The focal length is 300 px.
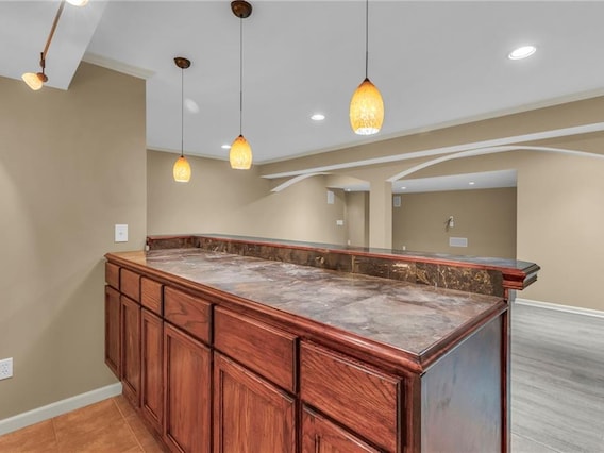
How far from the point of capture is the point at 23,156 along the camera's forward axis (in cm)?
203

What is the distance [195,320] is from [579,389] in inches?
122

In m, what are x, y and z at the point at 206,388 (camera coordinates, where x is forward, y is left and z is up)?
(1.28, 0.40, -0.68)

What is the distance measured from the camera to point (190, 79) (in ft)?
8.45

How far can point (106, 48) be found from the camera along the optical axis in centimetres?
210

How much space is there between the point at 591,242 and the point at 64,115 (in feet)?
20.8

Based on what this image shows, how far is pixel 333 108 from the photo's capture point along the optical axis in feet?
10.6

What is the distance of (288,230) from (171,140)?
3316mm

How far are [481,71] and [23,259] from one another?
11.8 feet

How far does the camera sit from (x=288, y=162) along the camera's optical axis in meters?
5.75

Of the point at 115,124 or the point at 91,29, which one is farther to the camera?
the point at 115,124

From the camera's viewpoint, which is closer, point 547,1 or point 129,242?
point 547,1

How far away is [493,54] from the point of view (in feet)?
7.02

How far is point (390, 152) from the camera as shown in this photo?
4.22 m

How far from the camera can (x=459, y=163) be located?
505 cm

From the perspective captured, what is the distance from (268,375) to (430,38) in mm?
2178

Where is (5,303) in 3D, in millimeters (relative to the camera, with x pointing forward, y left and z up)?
(1993, 1910, -498)

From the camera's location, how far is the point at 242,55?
2.19 m

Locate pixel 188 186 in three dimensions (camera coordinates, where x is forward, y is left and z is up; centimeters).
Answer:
(530, 195, 69)

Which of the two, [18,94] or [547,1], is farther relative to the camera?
[18,94]

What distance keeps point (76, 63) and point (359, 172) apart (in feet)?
13.4

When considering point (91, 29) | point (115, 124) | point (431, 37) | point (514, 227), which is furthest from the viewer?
point (514, 227)

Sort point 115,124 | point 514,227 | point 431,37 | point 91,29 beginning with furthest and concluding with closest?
point 514,227 > point 115,124 > point 431,37 > point 91,29
